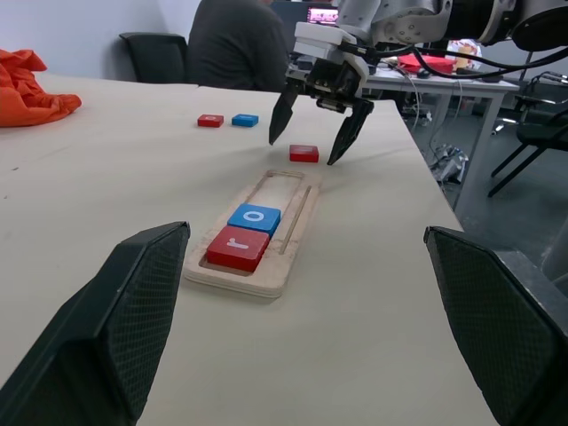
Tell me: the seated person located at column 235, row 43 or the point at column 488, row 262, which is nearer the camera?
The point at column 488, row 262.

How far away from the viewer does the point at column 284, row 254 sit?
20.5 centimetres.

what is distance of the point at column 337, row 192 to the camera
32.6 centimetres.

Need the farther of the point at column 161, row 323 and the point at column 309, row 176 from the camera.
The point at column 309, row 176.

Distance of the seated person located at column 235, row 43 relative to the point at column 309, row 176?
75.4 centimetres.

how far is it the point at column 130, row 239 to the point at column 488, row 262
7.8 centimetres.

